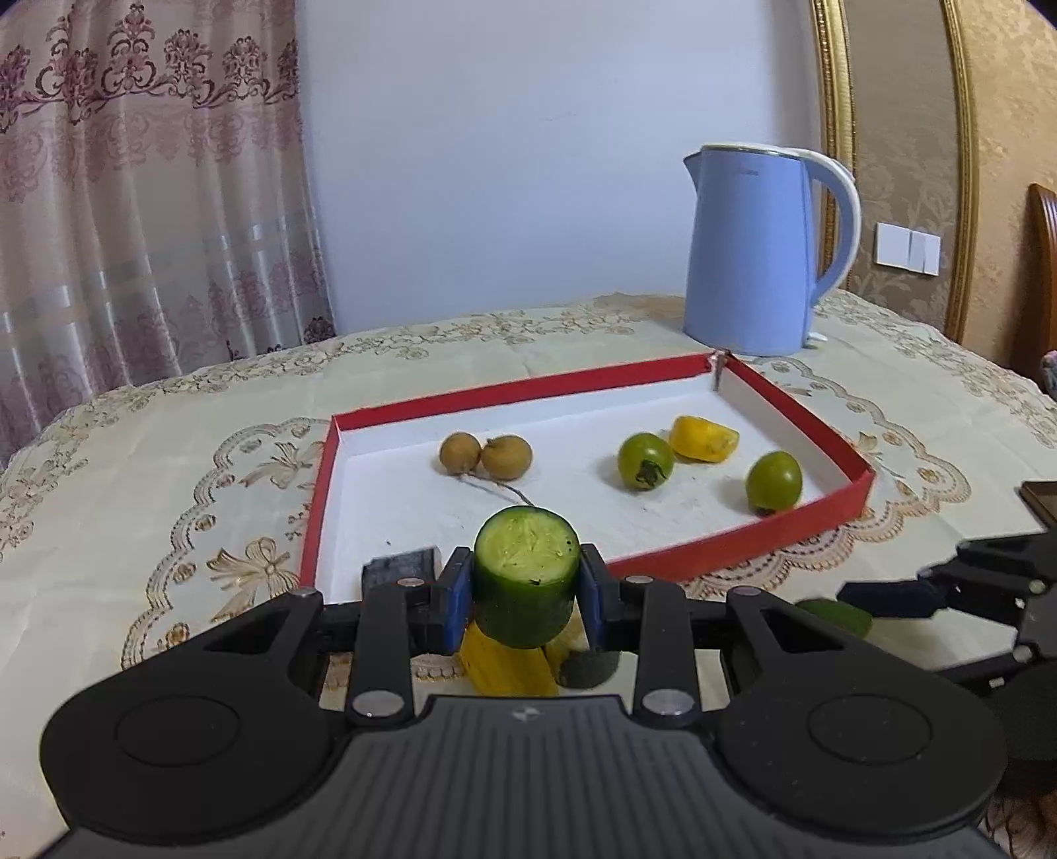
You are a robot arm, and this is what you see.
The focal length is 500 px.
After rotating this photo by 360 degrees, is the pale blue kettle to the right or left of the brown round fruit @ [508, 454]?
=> Right
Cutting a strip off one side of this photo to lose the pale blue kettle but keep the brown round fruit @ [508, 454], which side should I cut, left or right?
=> Right
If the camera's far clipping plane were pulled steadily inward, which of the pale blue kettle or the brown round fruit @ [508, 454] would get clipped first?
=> The pale blue kettle
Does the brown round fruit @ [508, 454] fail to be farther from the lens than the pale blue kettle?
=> Yes
